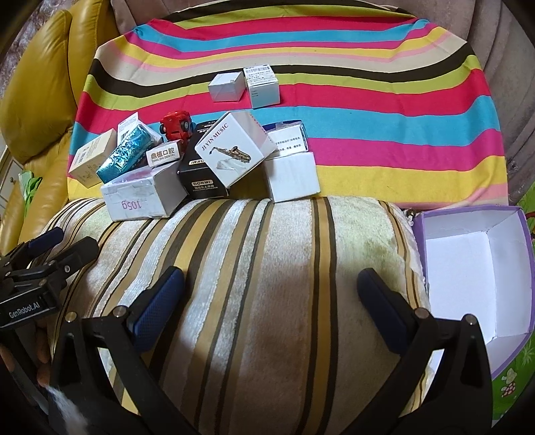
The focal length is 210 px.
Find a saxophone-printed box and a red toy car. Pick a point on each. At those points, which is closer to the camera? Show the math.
Saxophone-printed box: at (236, 142), depth ≈ 13.3 cm
Red toy car: at (175, 125), depth ≈ 21.1 cm
Depths: 13.3 < 21.1
Closer: saxophone-printed box
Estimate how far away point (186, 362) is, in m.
0.066
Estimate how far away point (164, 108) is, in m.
0.304
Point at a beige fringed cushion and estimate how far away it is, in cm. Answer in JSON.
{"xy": [274, 345], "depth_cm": 7.5}
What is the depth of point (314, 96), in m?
0.272
